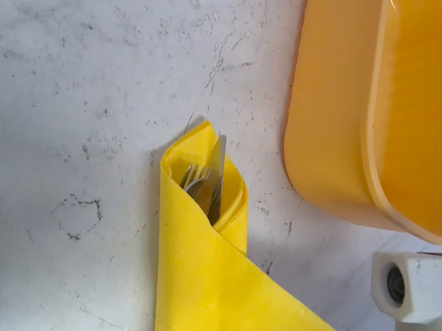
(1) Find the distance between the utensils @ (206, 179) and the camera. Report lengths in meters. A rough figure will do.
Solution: That's 0.19 m.
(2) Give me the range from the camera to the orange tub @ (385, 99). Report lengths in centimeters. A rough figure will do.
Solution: Approximately 36 cm.
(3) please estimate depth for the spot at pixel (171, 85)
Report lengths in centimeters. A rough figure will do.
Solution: Around 19 cm.
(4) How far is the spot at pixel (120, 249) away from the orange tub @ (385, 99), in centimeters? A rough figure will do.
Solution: Around 31 cm, point to point.
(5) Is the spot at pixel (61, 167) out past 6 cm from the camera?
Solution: yes
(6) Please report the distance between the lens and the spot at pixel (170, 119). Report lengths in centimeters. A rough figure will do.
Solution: Maybe 19 cm.
